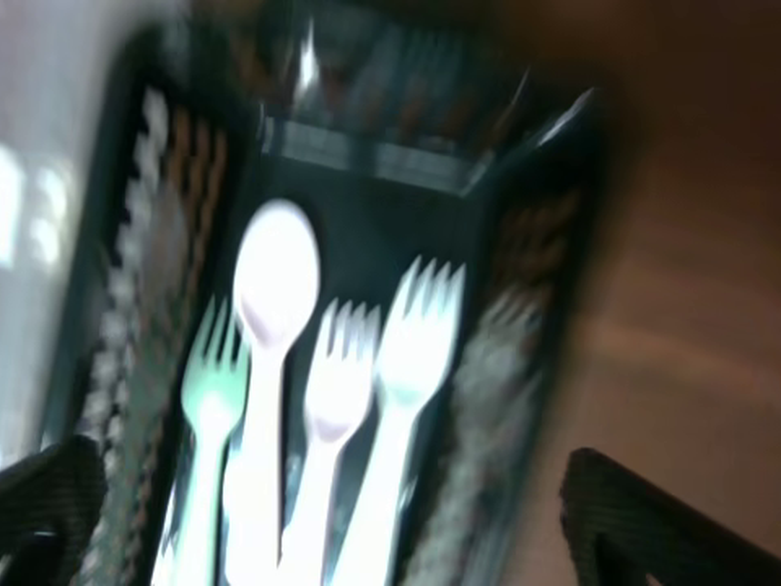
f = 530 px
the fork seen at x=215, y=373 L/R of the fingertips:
left
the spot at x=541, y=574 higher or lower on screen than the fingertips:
lower
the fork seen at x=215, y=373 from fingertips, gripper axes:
left 5.0 cm, down 5.7 cm, forward 12.2 cm
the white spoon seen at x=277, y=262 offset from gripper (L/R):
left 2.3 cm
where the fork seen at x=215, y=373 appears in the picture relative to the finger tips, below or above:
above
